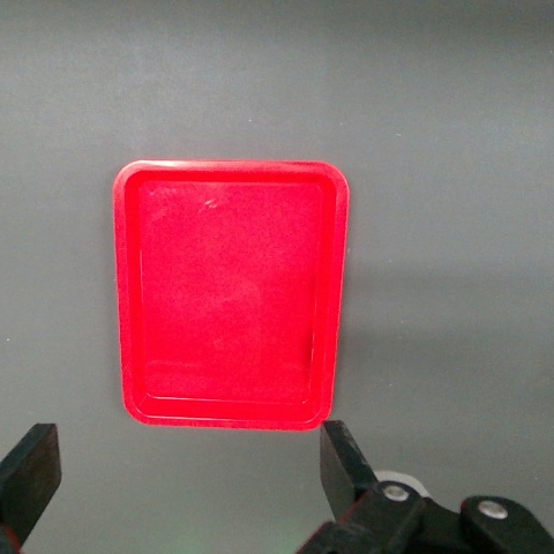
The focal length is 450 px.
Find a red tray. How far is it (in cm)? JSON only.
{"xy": [230, 247], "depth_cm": 54.0}
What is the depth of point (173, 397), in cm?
59.2
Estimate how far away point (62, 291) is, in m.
0.566
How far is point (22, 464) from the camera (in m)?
0.124
